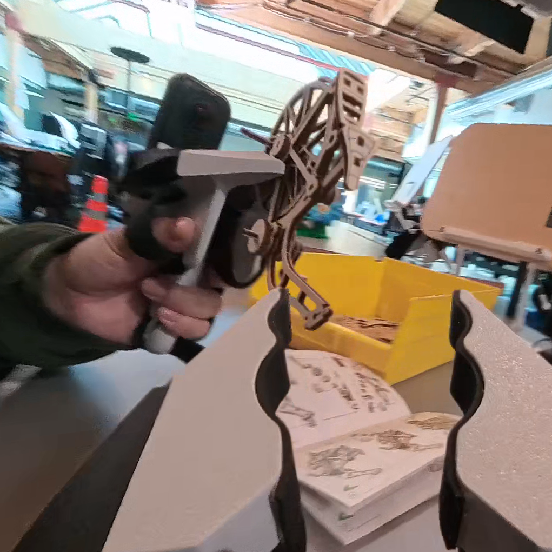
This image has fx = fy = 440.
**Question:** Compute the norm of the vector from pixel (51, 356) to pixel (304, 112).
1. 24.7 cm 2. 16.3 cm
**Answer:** 1

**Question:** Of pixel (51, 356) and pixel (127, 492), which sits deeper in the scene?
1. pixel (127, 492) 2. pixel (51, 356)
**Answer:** 2

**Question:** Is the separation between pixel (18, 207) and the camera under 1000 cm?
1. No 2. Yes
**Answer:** 2

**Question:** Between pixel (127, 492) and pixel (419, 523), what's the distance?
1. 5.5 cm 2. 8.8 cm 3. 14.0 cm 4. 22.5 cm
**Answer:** 4

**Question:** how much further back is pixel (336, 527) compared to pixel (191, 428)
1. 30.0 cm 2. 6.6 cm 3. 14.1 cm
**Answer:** 3

